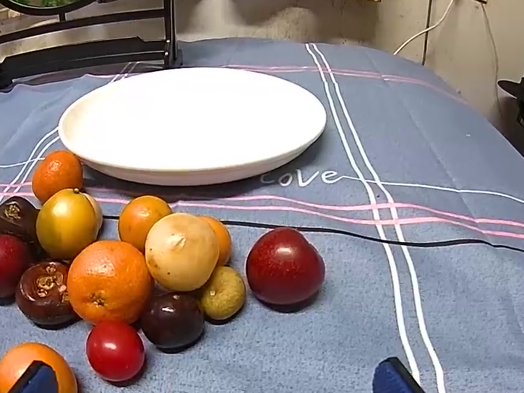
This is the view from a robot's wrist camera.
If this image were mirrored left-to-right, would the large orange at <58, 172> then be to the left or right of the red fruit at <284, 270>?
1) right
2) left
1
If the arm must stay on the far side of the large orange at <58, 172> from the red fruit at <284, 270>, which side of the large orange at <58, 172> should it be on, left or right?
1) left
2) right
1
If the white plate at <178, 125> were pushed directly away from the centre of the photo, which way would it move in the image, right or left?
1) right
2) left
2
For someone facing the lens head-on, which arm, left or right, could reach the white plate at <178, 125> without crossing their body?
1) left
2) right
2
